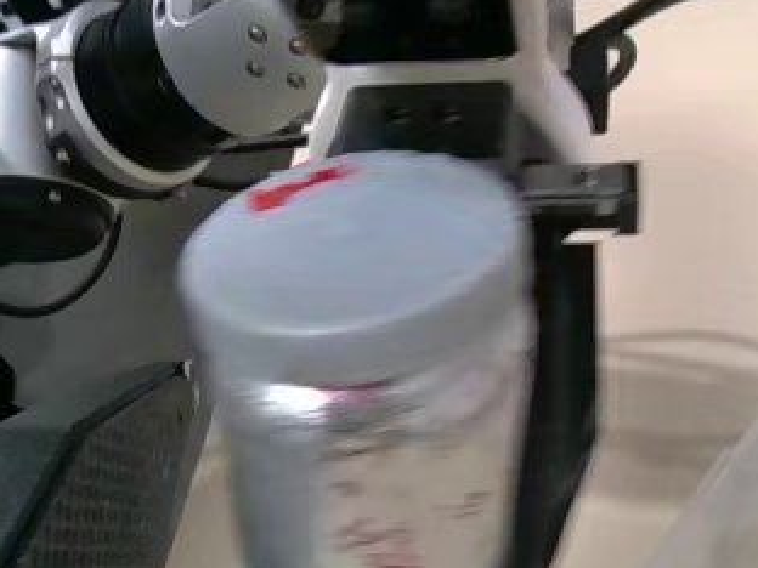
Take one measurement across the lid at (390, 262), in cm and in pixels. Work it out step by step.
True size ≈ 4.3 cm
Edges: (186, 304), (526, 235)
Size in pixels = √((526 - 186)² + (304 - 235)²) = 347 px
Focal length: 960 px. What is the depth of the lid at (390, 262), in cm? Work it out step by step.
Distance = focal length × true size / size in pixels = 960 × 4.3 / 347 = 11.9 cm
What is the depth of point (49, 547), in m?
0.066
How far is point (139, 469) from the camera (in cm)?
8.3
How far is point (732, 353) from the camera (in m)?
0.364
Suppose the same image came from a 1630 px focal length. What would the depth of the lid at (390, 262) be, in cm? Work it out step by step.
Distance = focal length × true size / size in pixels = 1630 × 4.3 / 347 = 20.2 cm
